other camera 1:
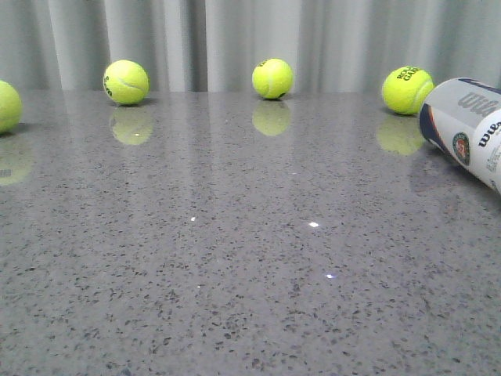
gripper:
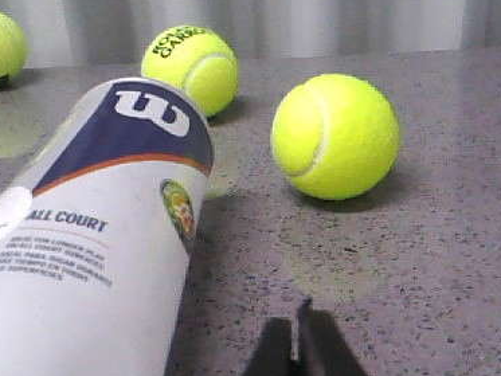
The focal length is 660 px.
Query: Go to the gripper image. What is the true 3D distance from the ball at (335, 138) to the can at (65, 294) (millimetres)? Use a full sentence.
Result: Going straight from the ball at (335, 138) to the can at (65, 294) covers 172 mm.
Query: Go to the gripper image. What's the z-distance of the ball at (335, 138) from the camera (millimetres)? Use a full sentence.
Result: Relative to the camera, the ball at (335, 138) sits at a depth of 314 mm.
